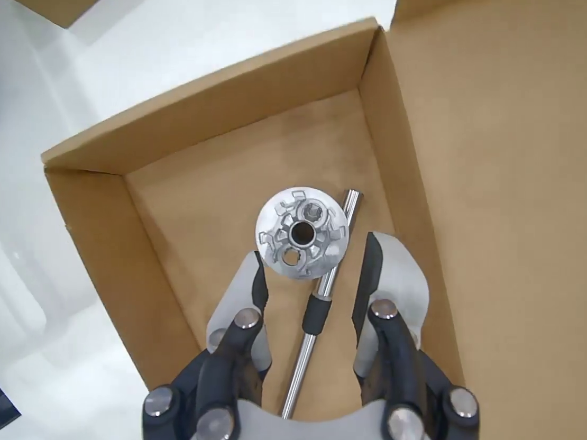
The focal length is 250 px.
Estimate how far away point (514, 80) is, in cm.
11.5
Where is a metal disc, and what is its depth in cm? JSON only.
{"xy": [301, 227], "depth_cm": 15.4}
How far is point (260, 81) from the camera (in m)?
0.139
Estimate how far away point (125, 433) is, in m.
0.266
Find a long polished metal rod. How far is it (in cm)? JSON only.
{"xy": [322, 291], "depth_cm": 20.7}
